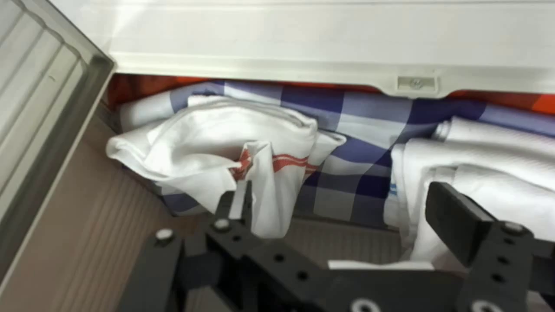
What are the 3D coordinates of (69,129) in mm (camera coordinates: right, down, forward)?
(-120, -16, 182)

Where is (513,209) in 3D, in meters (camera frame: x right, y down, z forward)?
(0.150, 0.033, 0.203)

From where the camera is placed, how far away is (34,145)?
0.544 feet

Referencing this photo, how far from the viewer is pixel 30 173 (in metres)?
0.163

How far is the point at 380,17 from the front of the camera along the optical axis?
19.5cm

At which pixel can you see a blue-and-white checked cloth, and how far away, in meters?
[364, 117], 0.220 meters

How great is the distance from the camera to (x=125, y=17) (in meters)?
0.219

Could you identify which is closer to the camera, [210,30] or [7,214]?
[7,214]

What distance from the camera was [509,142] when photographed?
8.19 inches

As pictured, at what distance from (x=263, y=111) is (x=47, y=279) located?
192mm

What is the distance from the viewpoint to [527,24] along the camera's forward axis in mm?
183

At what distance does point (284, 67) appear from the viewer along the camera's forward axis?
194mm

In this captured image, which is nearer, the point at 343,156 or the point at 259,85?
the point at 259,85

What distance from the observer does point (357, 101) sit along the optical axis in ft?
0.704

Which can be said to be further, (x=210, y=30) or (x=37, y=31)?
(x=210, y=30)

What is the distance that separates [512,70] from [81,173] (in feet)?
0.970

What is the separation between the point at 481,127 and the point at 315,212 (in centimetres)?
20.4

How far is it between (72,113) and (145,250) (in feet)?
0.422
